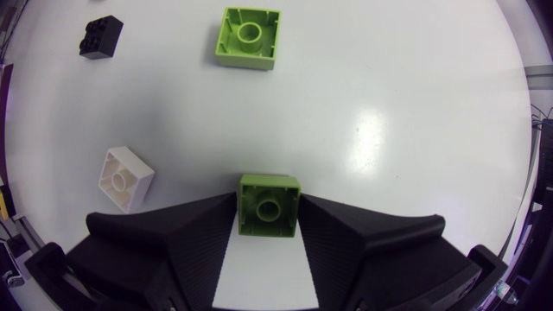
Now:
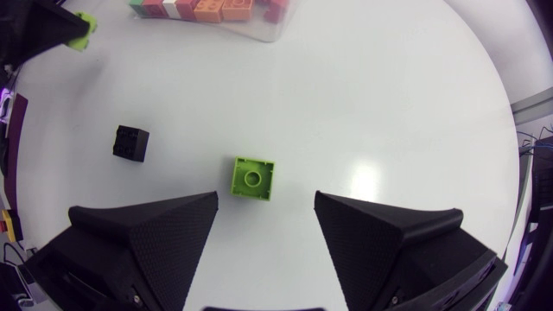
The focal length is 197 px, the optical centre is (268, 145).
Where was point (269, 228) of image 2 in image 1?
[273, 118]
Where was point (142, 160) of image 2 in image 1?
[111, 54]
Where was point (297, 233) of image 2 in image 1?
[316, 127]
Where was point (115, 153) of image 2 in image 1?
[82, 52]
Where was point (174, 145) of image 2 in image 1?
[150, 26]
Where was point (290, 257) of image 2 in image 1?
[306, 166]
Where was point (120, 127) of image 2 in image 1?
[90, 23]
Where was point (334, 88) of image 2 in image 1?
out of view
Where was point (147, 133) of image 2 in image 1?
[120, 23]
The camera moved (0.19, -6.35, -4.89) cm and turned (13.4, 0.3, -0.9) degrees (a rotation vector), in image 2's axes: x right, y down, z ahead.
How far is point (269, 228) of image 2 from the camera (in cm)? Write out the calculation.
Same point in image 1: (273, 118)
Lens distortion: too large to triangulate
Depth ≈ 16.7 cm
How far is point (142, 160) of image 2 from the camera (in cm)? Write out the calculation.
Same point in image 1: (111, 54)
Lens distortion: too large to triangulate
Depth ≈ 16.9 cm
